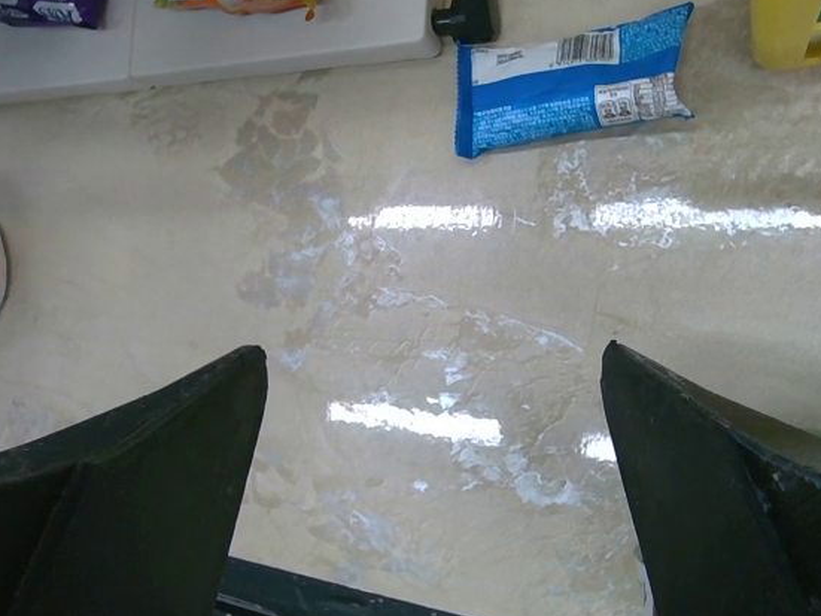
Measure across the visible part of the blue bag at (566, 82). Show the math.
True size ≈ 11.1 cm
Edge pixels: (458, 102), (676, 62)
Size in pixels = sqrt((676 - 458)^2 + (102 - 62)^2) = 222 px
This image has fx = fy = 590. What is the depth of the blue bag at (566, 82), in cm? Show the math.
Distance = focal length * true size / size in pixels = 590 * 11.1 / 222 = 29.5 cm
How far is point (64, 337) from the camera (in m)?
0.468
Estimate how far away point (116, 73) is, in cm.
41.1
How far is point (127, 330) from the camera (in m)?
0.441
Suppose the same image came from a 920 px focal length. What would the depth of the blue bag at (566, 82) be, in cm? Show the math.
Distance = focal length * true size / size in pixels = 920 * 11.1 / 222 = 46.0 cm
